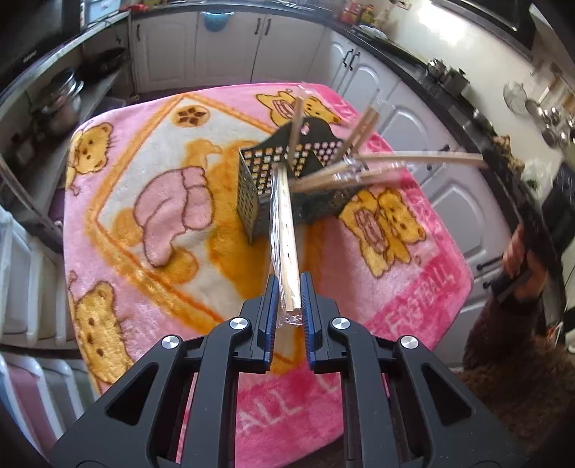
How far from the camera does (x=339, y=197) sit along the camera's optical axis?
1.072ft

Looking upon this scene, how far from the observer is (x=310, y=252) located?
0.348 m

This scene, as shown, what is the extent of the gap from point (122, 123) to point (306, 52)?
1.358 metres

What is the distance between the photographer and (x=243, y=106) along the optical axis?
1.575ft

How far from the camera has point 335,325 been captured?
0.076 m

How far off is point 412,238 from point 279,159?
1.077 feet

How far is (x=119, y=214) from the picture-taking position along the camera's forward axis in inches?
11.35

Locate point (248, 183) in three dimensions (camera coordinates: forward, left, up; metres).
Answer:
(0.254, 0.046, 0.055)

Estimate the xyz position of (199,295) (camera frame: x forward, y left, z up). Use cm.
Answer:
(27.6, 11.8, -8.9)

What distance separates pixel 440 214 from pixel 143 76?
71.49 inches

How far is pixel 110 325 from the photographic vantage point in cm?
21.5

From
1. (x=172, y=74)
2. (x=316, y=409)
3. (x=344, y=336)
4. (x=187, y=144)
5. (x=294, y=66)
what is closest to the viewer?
(x=344, y=336)

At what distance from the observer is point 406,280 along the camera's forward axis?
1.218ft

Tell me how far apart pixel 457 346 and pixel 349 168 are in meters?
0.855

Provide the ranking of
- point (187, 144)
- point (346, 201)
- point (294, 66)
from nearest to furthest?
point (346, 201) → point (187, 144) → point (294, 66)

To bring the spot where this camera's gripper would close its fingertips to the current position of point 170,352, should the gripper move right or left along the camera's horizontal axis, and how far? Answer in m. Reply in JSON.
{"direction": "left", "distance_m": 0.039}

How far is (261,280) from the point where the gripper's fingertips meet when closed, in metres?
0.185

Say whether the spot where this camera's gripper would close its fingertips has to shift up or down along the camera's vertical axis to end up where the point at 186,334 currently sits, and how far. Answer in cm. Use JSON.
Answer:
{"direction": "down", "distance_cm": 10.3}

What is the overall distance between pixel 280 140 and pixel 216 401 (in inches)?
10.68

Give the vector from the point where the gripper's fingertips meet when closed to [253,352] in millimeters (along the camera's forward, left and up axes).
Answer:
(-63, 11, -8)

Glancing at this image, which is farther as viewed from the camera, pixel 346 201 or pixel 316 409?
pixel 346 201

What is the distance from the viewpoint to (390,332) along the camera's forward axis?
0.316 metres

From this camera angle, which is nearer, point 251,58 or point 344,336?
point 344,336

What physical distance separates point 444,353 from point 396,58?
4.609ft

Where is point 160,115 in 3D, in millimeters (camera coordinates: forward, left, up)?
(408, 297, 268)

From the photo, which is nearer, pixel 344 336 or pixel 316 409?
pixel 344 336

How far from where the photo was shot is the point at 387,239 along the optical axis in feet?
1.322
